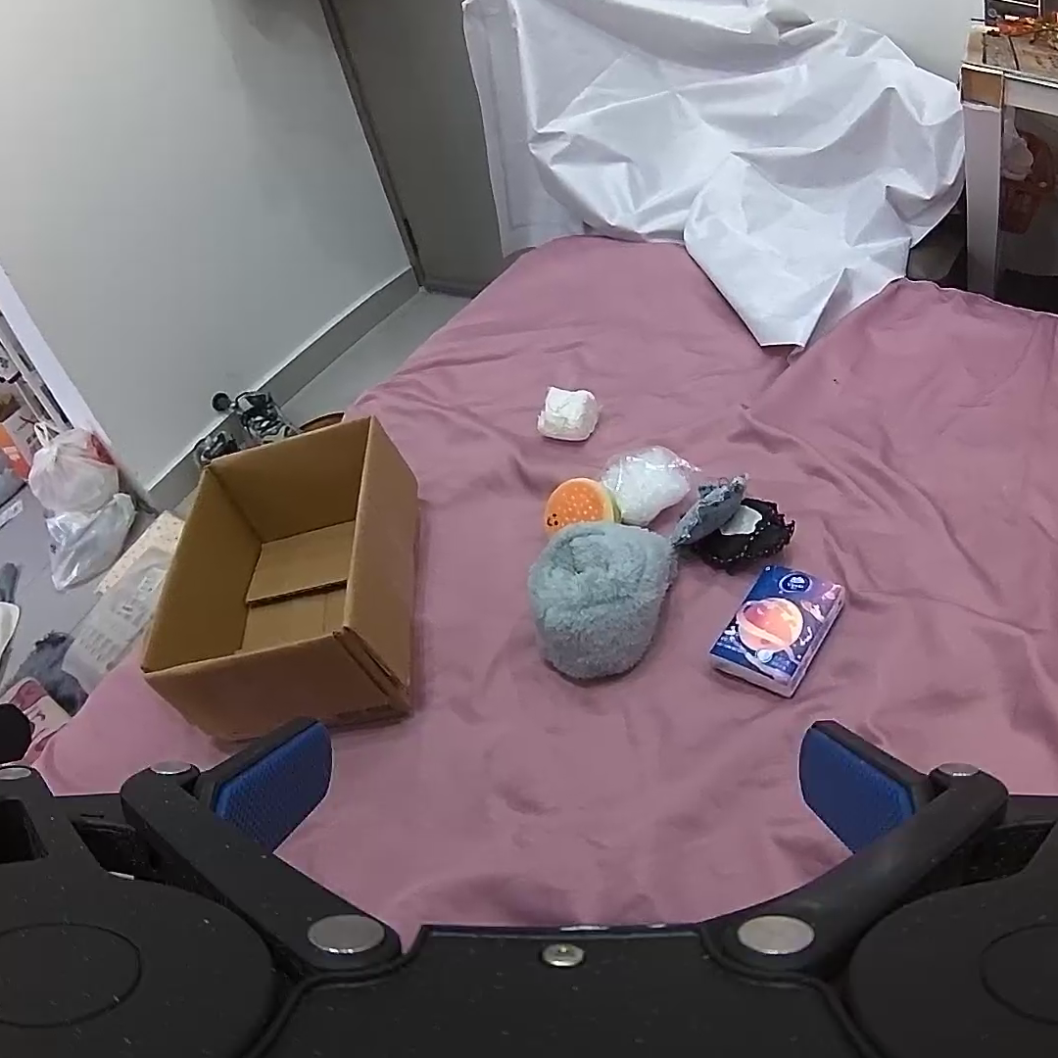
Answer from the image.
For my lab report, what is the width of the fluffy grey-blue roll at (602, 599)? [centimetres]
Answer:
It measures about 7.8 centimetres.
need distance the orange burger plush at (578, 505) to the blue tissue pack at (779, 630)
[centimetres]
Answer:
Close to 16.1 centimetres.
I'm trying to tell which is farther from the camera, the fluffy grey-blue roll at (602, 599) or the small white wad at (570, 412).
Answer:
The small white wad, by depth.
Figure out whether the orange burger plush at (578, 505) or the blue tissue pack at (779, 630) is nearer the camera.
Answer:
The blue tissue pack is nearer the lens.
